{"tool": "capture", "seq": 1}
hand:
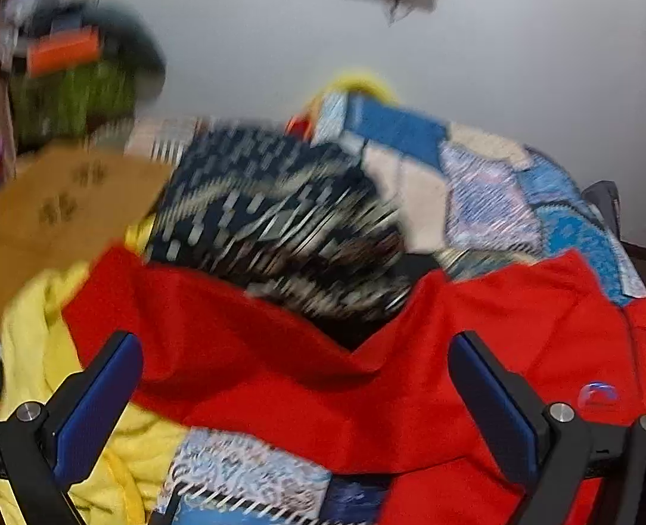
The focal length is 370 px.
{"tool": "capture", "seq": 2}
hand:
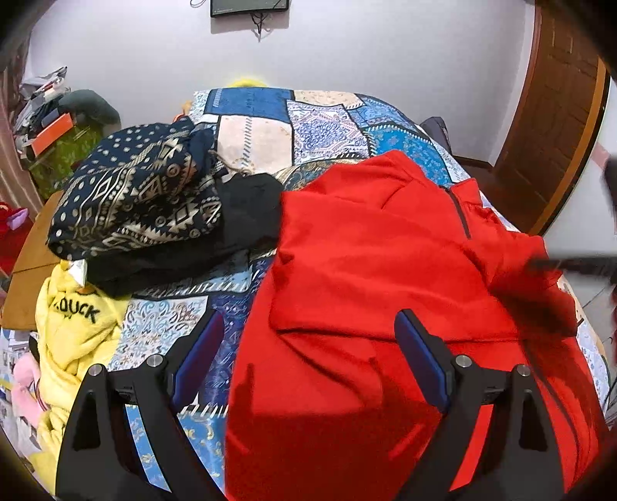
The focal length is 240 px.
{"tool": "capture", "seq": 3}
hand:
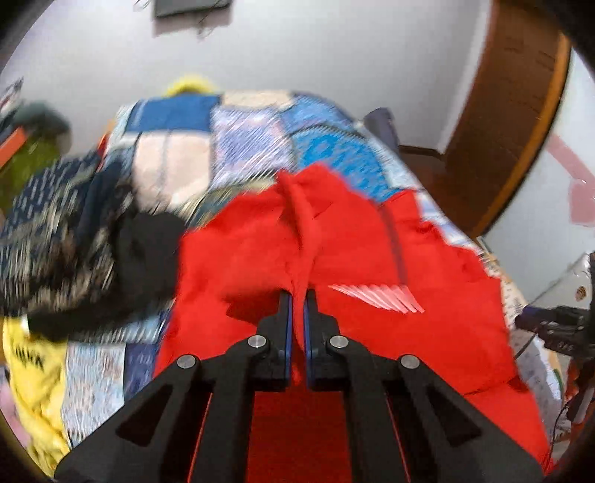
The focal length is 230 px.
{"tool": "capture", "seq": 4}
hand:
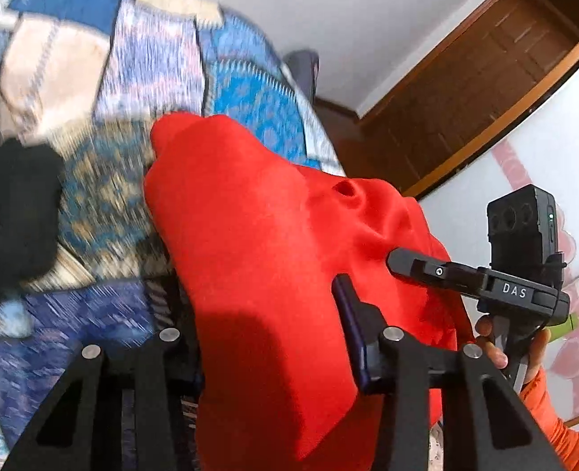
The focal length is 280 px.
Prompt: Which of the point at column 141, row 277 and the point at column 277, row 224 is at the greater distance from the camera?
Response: The point at column 141, row 277

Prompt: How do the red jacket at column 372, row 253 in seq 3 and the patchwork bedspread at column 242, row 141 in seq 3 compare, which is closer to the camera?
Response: The red jacket

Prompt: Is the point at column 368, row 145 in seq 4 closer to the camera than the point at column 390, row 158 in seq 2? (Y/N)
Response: N

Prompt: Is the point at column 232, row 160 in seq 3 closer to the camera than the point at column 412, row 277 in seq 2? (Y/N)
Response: N

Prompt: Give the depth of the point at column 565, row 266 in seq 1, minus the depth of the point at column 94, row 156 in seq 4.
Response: 7.4 in

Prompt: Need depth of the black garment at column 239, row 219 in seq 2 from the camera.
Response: 10.3 in

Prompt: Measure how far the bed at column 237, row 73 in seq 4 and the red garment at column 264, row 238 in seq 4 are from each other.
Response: 15.6 in

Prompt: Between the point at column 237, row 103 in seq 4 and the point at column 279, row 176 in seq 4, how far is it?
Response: 12.6 in

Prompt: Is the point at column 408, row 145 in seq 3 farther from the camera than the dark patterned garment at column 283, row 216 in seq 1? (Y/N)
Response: Y

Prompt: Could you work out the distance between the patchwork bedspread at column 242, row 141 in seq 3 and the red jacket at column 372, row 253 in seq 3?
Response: 14.3 in

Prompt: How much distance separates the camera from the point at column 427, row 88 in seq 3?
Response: 48.7 in

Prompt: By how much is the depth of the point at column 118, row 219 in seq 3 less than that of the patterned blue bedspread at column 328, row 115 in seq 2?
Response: 12.2 in

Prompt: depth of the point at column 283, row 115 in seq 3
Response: 20.3 in

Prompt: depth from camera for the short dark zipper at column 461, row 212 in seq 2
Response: 12.7 in

